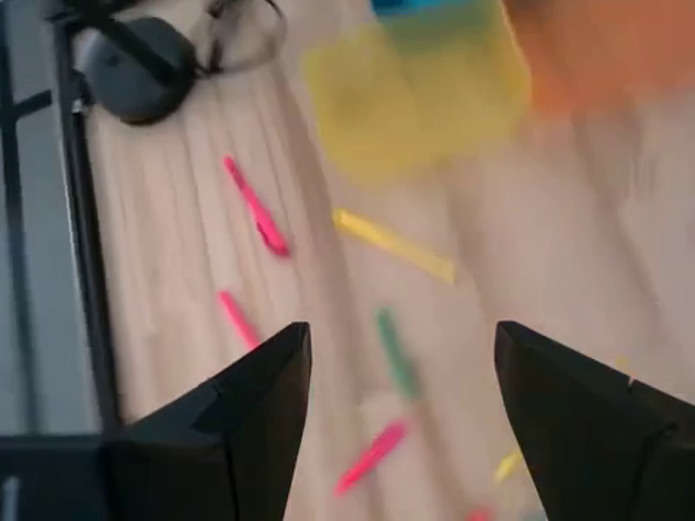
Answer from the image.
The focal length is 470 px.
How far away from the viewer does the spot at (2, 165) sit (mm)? Roughly 1812 mm.
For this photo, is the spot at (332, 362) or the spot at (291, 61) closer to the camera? The spot at (332, 362).
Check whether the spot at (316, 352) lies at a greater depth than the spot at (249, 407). Yep.
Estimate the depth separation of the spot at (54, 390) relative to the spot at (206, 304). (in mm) Roughly 1052 mm.
